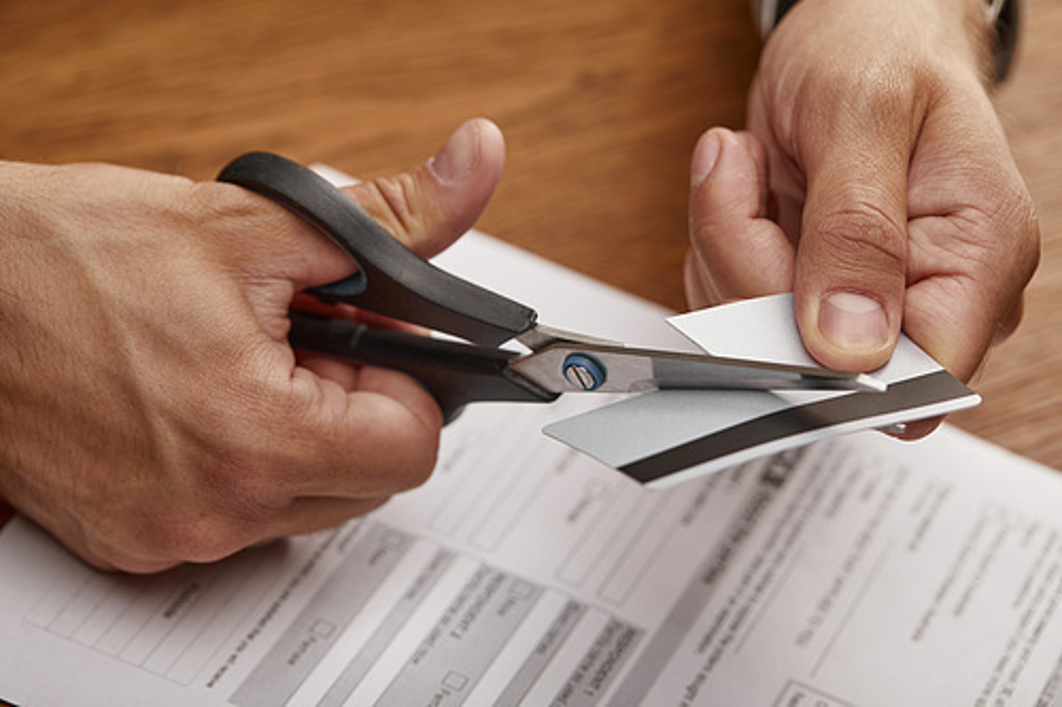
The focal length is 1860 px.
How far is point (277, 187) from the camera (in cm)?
44.3
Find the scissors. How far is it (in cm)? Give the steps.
Pixel: (481, 319)
Edge pixels: (219, 179), (882, 389)
Size in pixels = √((882 − 219)² + (389 − 179)²) = 695 px
Real size ≈ 16.7 cm
Depth = focal length × real size ÷ size in pixels = 1860 × 16.7 ÷ 695 = 44.7 cm
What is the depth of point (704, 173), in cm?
47.4
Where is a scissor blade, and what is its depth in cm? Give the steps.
Pixel: (676, 372)
Edge pixels: (510, 364), (884, 385)
Size in pixels = √((884 − 510)² + (385 − 364)²) = 375 px
Real size ≈ 8.5 cm
Depth = focal length × real size ÷ size in pixels = 1860 × 8.5 ÷ 375 = 42.2 cm
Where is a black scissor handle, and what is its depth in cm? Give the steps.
Pixel: (381, 260)
Edge pixels: (232, 162), (504, 340)
Size in pixels = √((504 − 232)² + (340 − 162)²) = 325 px
Real size ≈ 7.8 cm
Depth = focal length × real size ÷ size in pixels = 1860 × 7.8 ÷ 325 = 44.6 cm
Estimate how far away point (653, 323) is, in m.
0.53
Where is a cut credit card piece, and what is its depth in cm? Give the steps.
Pixel: (752, 415)
Edge pixels: (553, 436), (952, 376)
Size in pixels = √((952 − 553)² + (436 − 376)²) = 403 px
Real size ≈ 8.9 cm
Depth = focal length × real size ÷ size in pixels = 1860 × 8.9 ÷ 403 = 41.1 cm
